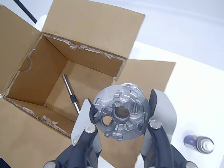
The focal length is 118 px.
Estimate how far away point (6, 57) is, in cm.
31.8
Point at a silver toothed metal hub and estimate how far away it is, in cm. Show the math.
Position in the image: (121, 114)
Edges: (119, 85), (124, 140)
Apparent size = √((124 − 119)² + (140 − 85)²) = 55 px
Physical size ≈ 6.3 cm
Distance from the camera = focal length × physical size / apparent size = 118 × 6.3 / 55 = 13.5 cm
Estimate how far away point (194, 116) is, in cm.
39.2
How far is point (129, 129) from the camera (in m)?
0.13
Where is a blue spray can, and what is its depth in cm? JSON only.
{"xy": [198, 144], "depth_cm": 29.2}
